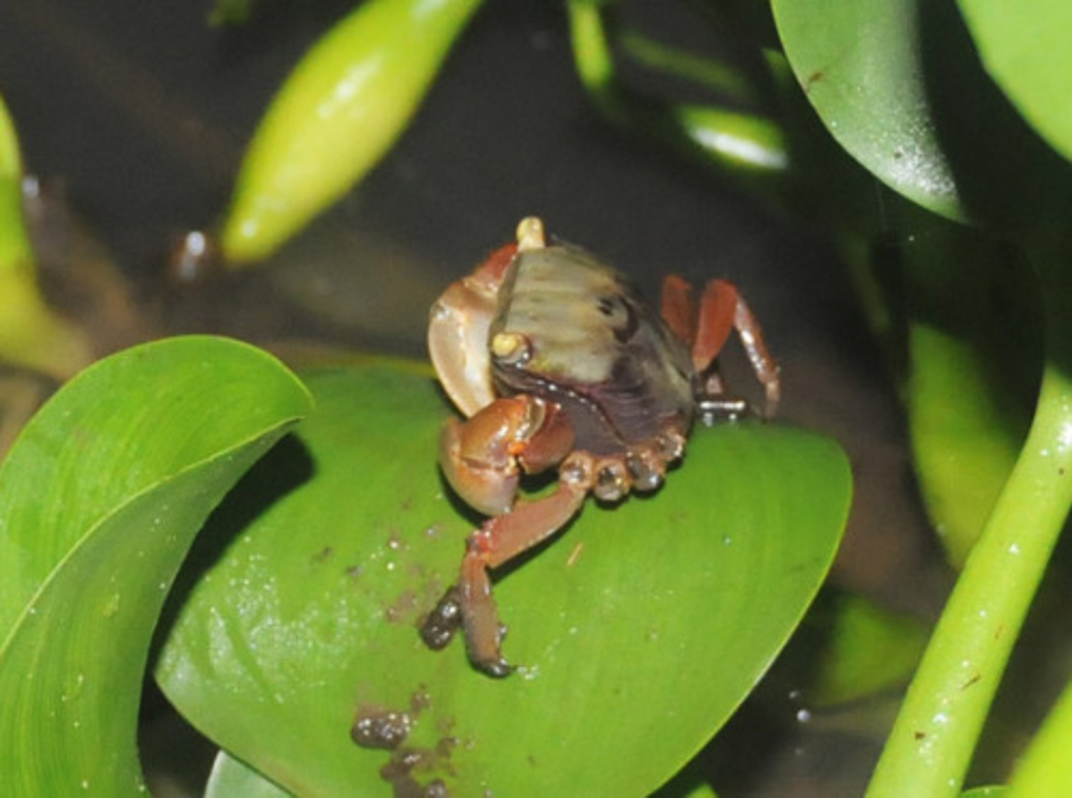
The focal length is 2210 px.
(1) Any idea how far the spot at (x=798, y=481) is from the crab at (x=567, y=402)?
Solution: 4.1 cm
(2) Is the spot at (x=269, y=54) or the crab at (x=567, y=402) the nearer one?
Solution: the crab at (x=567, y=402)
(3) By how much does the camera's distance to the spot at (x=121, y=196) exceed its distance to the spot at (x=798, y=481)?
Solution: 10.8 cm
